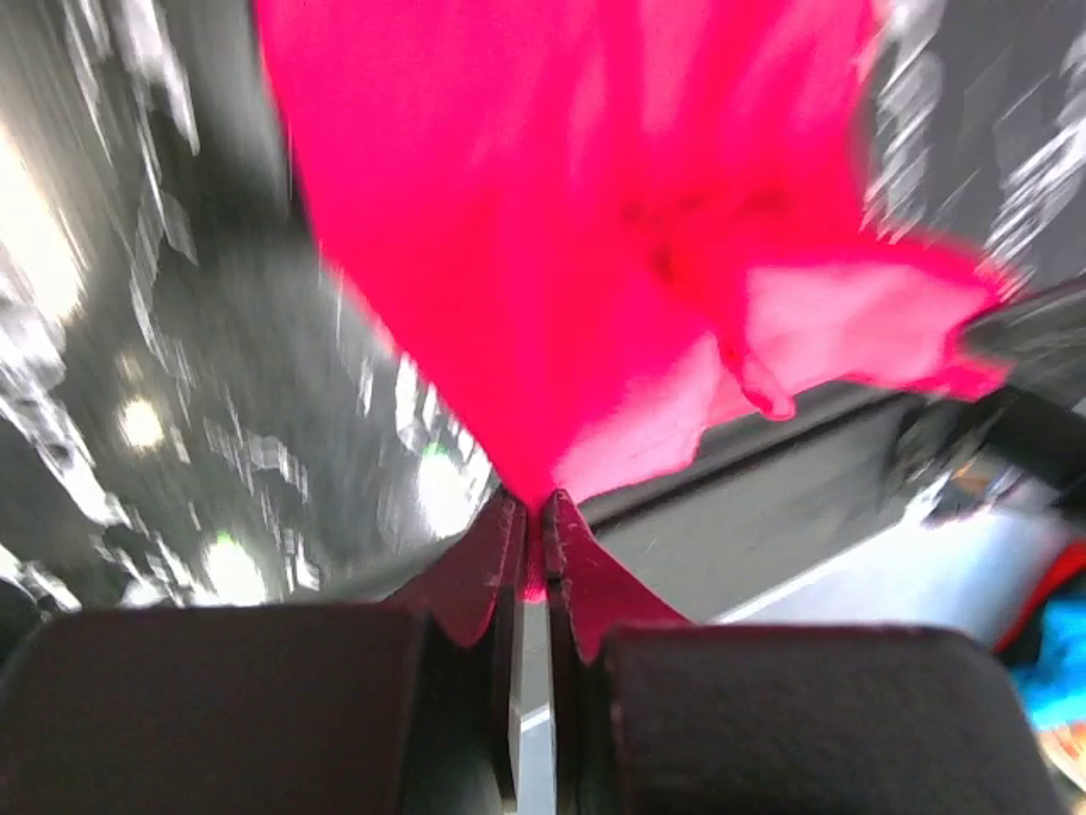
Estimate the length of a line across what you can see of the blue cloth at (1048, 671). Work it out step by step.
Physical size ≈ 13.7 cm
Edges: (1048, 601), (1048, 727)
Size in pixels = 727 − 601 = 126 px
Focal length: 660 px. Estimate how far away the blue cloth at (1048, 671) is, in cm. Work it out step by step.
Distance from the camera = focal length × physical size / size in pixels = 660 × 13.7 / 126 = 71.8 cm
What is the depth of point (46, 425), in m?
0.197
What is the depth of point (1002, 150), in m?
0.327
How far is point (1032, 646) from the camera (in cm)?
71.5
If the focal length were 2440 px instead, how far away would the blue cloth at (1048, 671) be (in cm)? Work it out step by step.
Distance from the camera = focal length × physical size / size in pixels = 2440 × 13.7 / 126 = 265.3 cm
